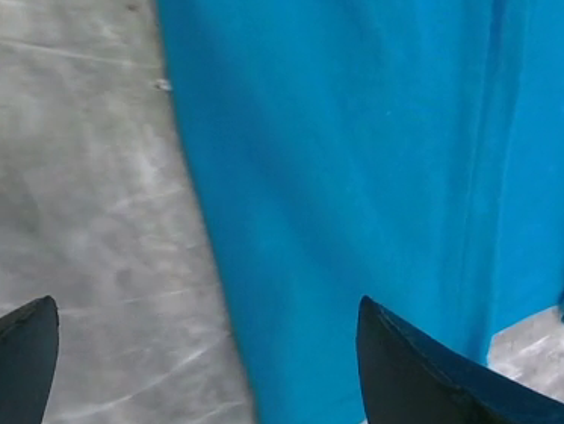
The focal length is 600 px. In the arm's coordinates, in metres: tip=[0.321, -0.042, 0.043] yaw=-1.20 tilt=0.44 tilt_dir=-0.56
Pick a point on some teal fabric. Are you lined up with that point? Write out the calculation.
Teal fabric: at (389, 46)
Where the gripper would land: (165, 234)
Error right in the image ≈ 0.065 m
Error up in the image ≈ 0.050 m
Image right, in the arm's axes = (cos(yaw), sin(yaw)) = (cos(-1.20), sin(-1.20)) = (0.362, -0.932)
Image up, in the arm's axes = (-sin(yaw), cos(yaw)) = (0.932, 0.362)
Move = error right · image right + error up · image up = 0.065 · (0.362, -0.932) + 0.050 · (0.932, 0.362) = (0.070, -0.042) m
New position = tip + move = (0.321, -0.042) + (0.070, -0.042) = (0.391, -0.084) m
Length of the move = √(0.070² + (-0.042)²) = 0.082 m
Lined up (within 0.02 m)? 0.082 ≥ 0.02, so no
